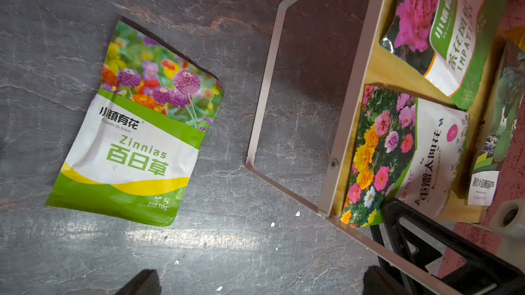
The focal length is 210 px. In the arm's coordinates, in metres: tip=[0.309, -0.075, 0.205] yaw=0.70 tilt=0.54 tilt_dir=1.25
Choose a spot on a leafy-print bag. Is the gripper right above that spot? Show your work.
Leafy-print bag: pixel (452, 2)
Going straight down, the gripper lands at: (190, 172)
Gap right in the picture ≈ 0.177 m
Gap up in the picture ≈ 0.144 m
Picture right, in the arm's axes = (cos(yaw), sin(yaw)) = (cos(0.70), sin(0.70)) = (0.765, 0.644)
Picture up, in the arm's axes = (-sin(yaw), cos(yaw)) = (-0.644, 0.765)
Move = gap right * picture right + gap up * picture up = 0.177 * (0.765, 0.644) + 0.144 * (-0.644, 0.765) = (0.043, 0.224) m
New position = tip + move = (0.309, -0.075) + (0.043, 0.224) = (0.352, 0.149) m
Distance to move = sqrt(0.043^2 + 0.224^2) = 0.228 m
Lined up (within 0.02 m)? 0.228 >= 0.02, so no
